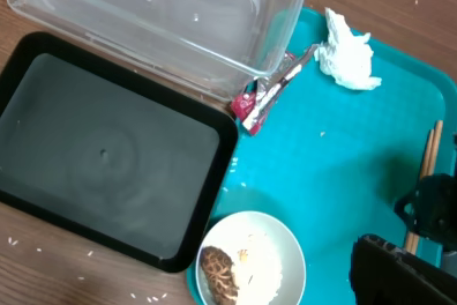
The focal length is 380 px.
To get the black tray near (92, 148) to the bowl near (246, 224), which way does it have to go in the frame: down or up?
down
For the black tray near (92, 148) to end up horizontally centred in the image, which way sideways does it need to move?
right
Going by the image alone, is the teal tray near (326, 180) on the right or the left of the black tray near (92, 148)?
right
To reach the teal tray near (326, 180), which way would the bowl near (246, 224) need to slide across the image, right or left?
right
